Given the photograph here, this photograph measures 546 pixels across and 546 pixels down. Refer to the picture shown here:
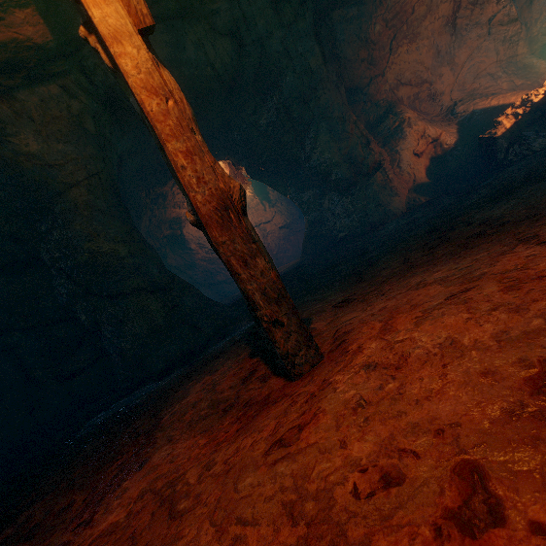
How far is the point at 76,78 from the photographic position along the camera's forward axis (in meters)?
5.20

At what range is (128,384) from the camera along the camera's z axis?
17.2 feet

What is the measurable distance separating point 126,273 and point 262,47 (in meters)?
5.43

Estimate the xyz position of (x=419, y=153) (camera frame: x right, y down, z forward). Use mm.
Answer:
(4060, -3322, 8412)

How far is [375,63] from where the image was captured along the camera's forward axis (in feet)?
27.5

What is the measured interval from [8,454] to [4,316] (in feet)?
7.37

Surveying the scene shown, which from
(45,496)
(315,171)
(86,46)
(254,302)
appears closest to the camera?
(254,302)

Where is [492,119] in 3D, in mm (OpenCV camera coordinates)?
(6272, -4402, 8584)

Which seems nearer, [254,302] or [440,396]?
[440,396]

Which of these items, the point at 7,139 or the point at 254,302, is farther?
the point at 7,139

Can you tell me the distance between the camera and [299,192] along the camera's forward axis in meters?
10.4

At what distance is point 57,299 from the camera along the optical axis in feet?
19.2

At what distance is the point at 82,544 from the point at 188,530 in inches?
35.4

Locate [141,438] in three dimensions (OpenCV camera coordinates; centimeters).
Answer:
(-112, 141, 271)

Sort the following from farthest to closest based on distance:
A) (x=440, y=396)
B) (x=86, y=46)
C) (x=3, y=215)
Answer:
(x=3, y=215), (x=86, y=46), (x=440, y=396)

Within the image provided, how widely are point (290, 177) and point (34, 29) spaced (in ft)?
23.3

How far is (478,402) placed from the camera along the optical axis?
1038 mm

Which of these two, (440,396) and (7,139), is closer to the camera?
(440,396)

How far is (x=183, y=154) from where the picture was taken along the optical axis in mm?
1986

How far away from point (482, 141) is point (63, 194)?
29.4ft

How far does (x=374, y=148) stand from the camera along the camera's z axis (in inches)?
311

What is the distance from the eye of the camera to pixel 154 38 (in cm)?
560

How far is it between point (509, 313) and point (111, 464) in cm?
293
